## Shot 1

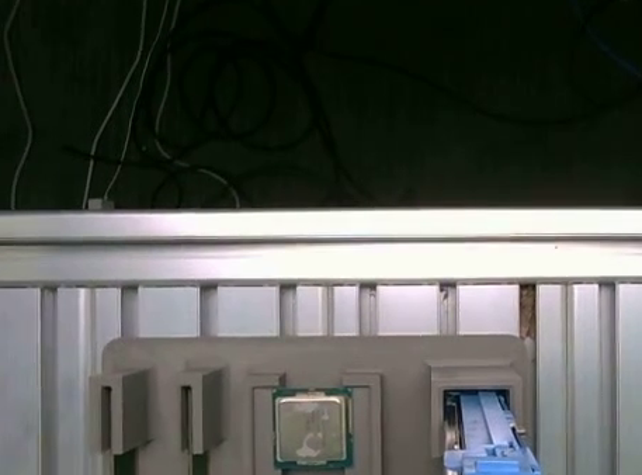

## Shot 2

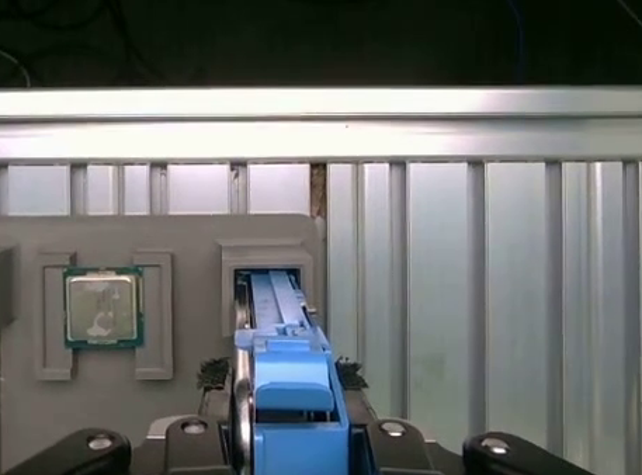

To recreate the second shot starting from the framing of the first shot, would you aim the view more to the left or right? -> Right.
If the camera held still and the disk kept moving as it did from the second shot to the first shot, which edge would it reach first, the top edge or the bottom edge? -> The bottom edge.
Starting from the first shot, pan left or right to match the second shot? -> Right.
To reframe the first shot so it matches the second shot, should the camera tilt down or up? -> Down.
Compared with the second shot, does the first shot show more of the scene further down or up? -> Up.
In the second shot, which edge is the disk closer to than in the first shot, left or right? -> Left.
